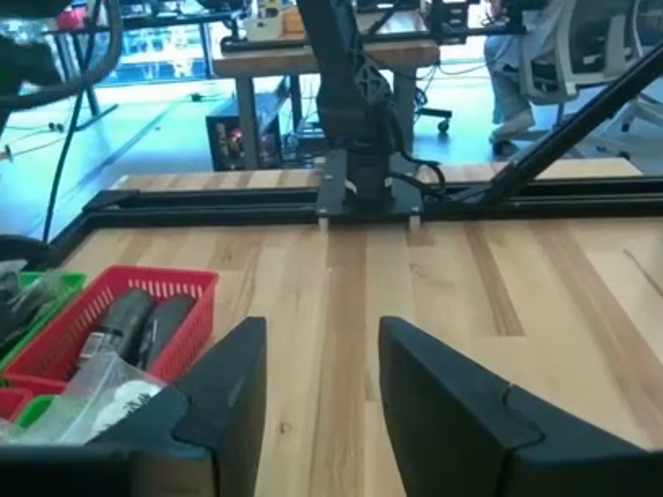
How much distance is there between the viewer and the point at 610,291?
50.2 cm

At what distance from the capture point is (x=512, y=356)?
43.2 centimetres

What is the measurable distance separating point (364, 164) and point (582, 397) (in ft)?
1.118

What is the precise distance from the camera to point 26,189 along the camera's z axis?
10.382ft

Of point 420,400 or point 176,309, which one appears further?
point 176,309

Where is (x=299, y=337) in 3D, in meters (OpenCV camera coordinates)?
(-0.029, 0.078, 0.465)

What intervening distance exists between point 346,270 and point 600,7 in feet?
8.205

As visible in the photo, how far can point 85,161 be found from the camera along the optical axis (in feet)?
11.245

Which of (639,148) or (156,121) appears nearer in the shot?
(639,148)

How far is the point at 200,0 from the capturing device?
12.223 feet

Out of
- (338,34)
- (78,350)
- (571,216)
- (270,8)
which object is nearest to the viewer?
(78,350)

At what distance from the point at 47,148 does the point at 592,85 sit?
361.3 cm

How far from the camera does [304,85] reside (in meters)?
3.009

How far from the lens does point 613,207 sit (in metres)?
0.626

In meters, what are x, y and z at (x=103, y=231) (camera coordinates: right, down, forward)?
(-0.301, -0.023, 0.666)

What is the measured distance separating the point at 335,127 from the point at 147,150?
3265mm

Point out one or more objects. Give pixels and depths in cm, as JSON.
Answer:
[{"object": "bins", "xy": [184, 337], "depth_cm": 39.3}]

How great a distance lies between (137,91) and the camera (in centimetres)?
446.7
